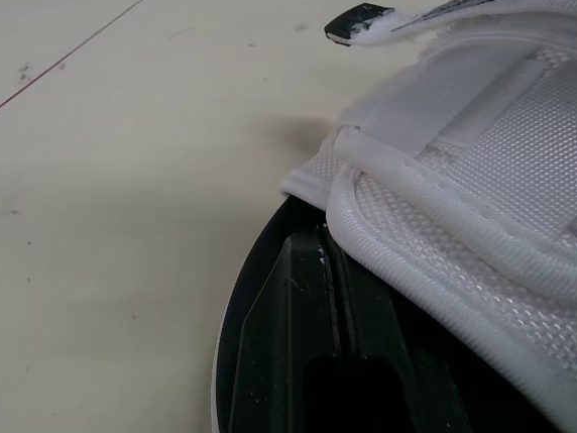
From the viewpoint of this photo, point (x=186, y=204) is 14 centimeters away.
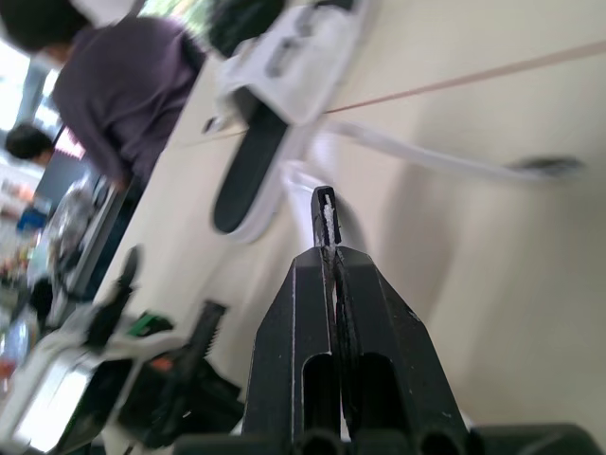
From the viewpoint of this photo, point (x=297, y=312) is 7 centimeters away.
